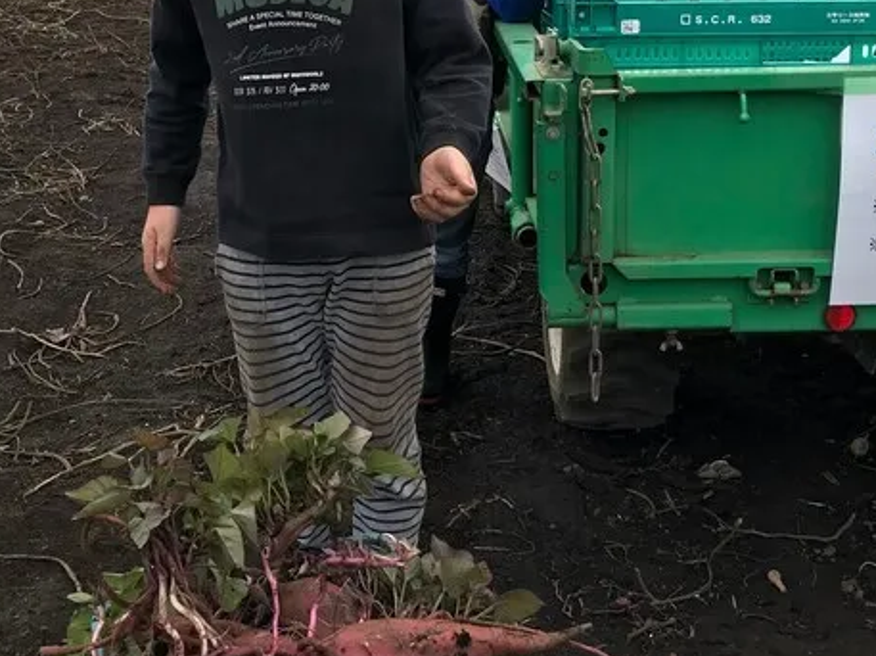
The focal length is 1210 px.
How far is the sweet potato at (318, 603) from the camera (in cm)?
183.4
